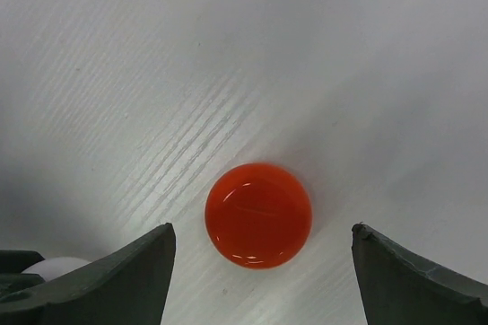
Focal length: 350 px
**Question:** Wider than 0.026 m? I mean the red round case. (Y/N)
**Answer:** Y

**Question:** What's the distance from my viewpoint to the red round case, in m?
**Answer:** roughly 0.153 m

